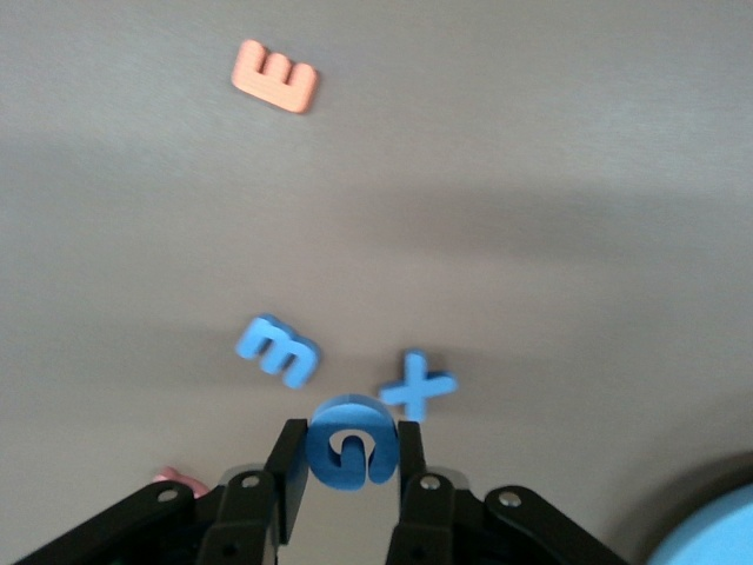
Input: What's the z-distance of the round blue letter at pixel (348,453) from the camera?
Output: Approximately 15.0 centimetres.
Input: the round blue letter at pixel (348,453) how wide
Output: About 3.0 centimetres, judging by the image.
